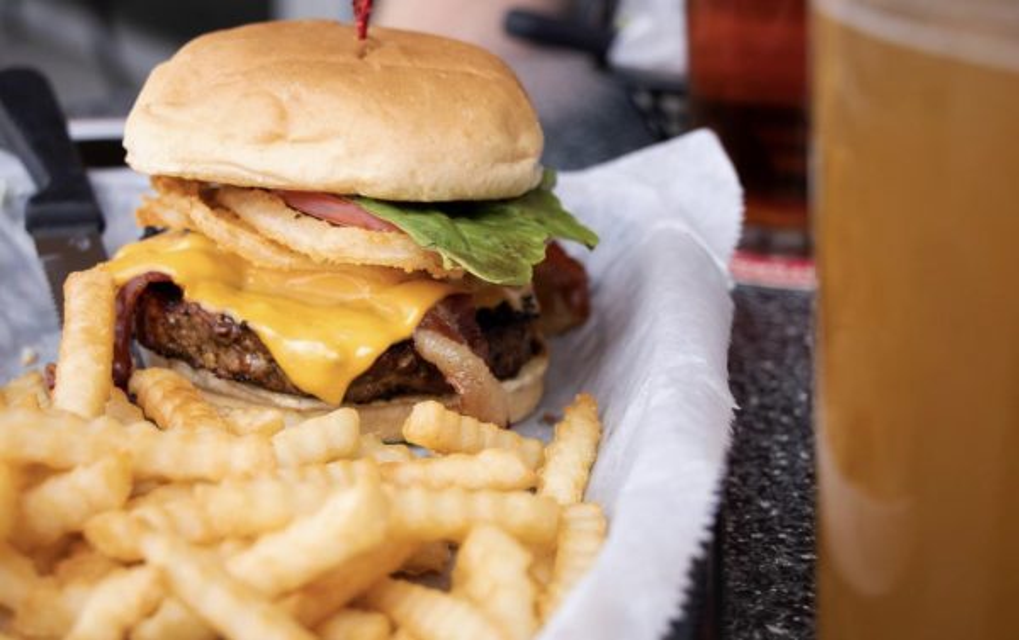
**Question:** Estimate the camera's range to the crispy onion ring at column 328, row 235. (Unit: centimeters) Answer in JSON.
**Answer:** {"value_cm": 52.3}

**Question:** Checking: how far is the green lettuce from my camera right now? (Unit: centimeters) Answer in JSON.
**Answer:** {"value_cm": 53.2}

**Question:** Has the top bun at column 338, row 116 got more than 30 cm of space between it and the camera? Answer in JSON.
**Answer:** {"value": true}

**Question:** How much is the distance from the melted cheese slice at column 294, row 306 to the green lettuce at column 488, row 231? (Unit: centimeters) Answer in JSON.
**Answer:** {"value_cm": 5.7}

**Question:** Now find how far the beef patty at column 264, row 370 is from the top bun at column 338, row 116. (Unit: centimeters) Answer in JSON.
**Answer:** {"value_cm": 7.3}

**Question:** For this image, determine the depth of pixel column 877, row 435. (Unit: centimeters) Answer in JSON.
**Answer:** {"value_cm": 37.8}

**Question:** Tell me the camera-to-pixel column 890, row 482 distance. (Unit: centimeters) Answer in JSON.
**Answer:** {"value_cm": 37.9}

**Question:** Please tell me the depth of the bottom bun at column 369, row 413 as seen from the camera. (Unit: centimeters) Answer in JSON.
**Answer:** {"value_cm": 53.3}

